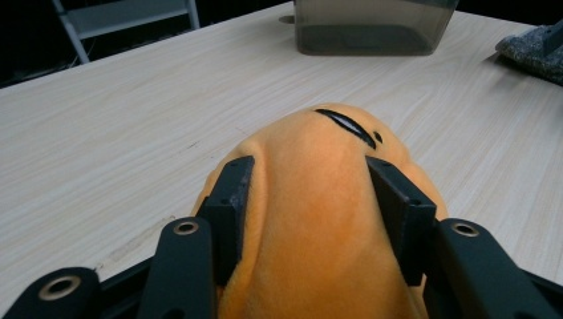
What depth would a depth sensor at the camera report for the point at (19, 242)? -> roughly 19 centimetres
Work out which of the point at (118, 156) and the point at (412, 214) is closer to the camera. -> the point at (412, 214)
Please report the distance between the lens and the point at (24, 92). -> roughly 34 centimetres
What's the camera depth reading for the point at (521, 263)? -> roughly 18 centimetres
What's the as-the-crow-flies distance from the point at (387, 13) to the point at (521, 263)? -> roughly 30 centimetres
